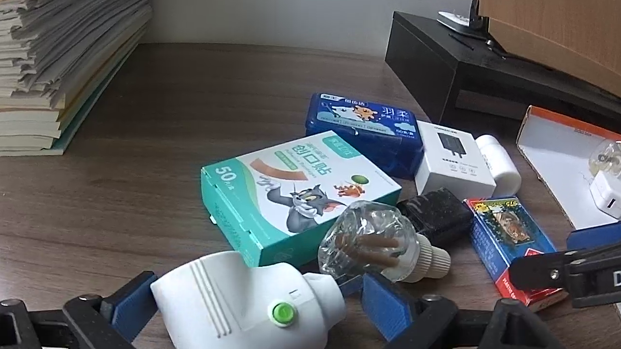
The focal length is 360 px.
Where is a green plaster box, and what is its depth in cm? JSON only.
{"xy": [274, 202], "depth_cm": 18.6}
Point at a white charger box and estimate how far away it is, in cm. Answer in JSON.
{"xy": [454, 165], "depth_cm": 23.3}
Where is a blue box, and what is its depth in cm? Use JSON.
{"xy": [384, 132], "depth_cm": 24.7}
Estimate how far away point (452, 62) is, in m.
0.29
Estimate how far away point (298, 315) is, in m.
0.12
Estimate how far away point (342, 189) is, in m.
0.20
